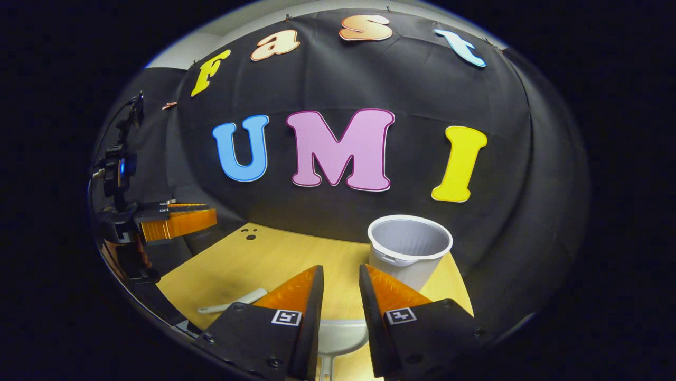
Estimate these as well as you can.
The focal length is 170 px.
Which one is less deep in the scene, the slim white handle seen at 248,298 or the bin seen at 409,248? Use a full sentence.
Of the slim white handle seen at 248,298 and the bin seen at 409,248, the lower depth value goes to the slim white handle.
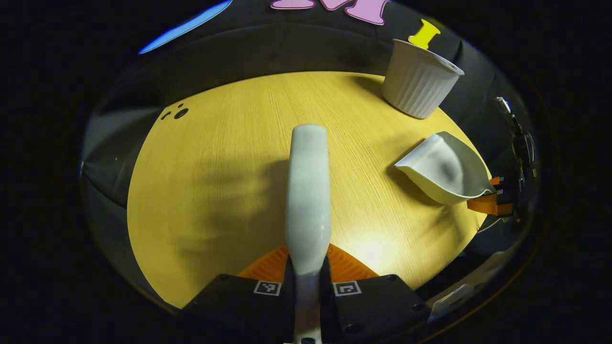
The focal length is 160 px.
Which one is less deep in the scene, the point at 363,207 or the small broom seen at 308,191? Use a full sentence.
Of the point at 363,207 and the small broom seen at 308,191, the lower depth value goes to the small broom seen at 308,191.
